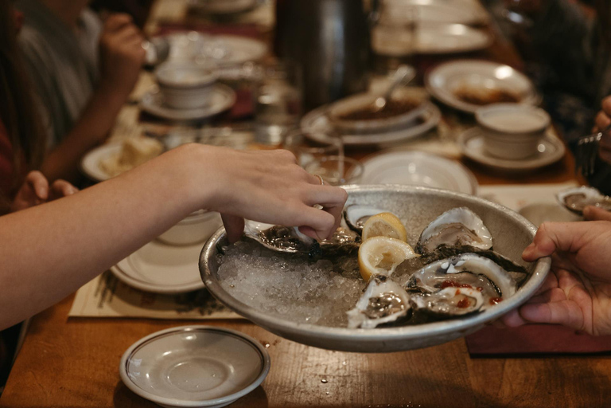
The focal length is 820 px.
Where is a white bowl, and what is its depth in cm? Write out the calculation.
Pixel: (374, 123)
Edge pixels: (328, 118), (426, 107)
Size in pixels = √((426 - 328)² + (118 - 107)²) = 99 px
Real size ≈ 14.5 cm
Depth = focal length · real size / size in pixels = 820 · 14.5 / 99 = 120.1 cm
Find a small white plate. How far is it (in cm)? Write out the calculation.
Pixel: (368, 139)
Edge pixels: (301, 127), (437, 124)
Size in pixels = √((437 - 301)² + (127 - 124)²) = 136 px
Real size ≈ 20.3 cm
Depth = focal length · real size / size in pixels = 820 · 20.3 / 136 = 122.4 cm
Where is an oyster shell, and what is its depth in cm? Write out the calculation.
Pixel: (301, 240)
Edge pixels: (244, 233), (358, 247)
Size in pixels = √((358 - 244)² + (247 - 233)²) = 115 px
Real size ≈ 11.1 cm
Depth = focal length · real size / size in pixels = 820 · 11.1 / 115 = 79.1 cm
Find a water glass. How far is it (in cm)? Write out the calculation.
Pixel: (276, 101)
Edge pixels: (270, 145), (282, 62)
Size in pixels = √((282 - 270)² + (145 - 62)²) = 84 px
Real size ≈ 12.8 cm
Depth = focal length · real size / size in pixels = 820 · 12.8 / 84 = 125.0 cm
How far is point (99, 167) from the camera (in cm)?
112.6
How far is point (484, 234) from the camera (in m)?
0.798
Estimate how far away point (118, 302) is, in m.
0.908
